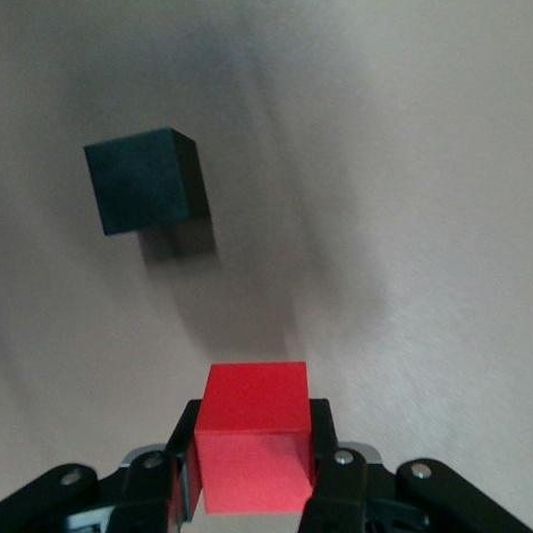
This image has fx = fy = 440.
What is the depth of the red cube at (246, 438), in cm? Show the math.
True size ≈ 3.3 cm
Endpoints: (195, 442), (311, 435)
Size in pixels = √((311 - 195)² + (442 - 435)²) = 116 px
Depth = focal length · true size / size in pixels = 440 · 3.3 / 116 = 12.5 cm
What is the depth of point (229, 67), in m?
0.18
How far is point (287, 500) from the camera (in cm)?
13.3
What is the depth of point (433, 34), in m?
0.18
